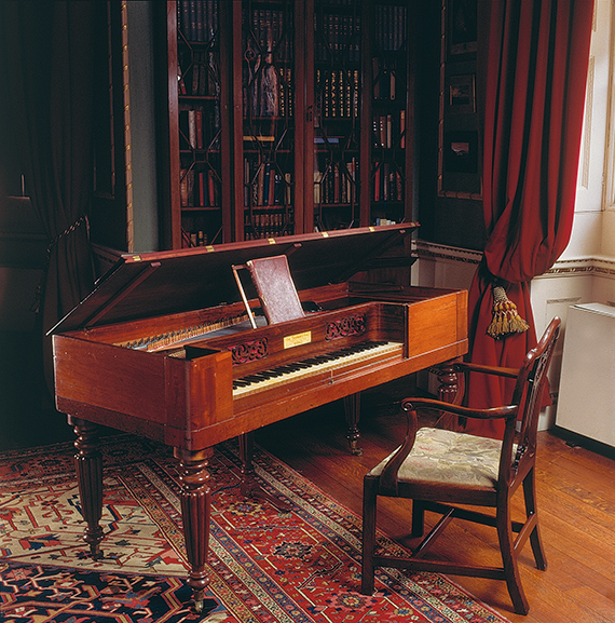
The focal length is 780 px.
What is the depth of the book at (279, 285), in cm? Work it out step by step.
Edges: (265, 257), (285, 321)
Physical size ≈ 26.1 cm
Size in the image = √((285 - 265)² + (321 - 257)²) = 67 px
Distance from the camera = focal length · physical size / size in the image = 780 · 26.1 / 67 = 303.9 cm
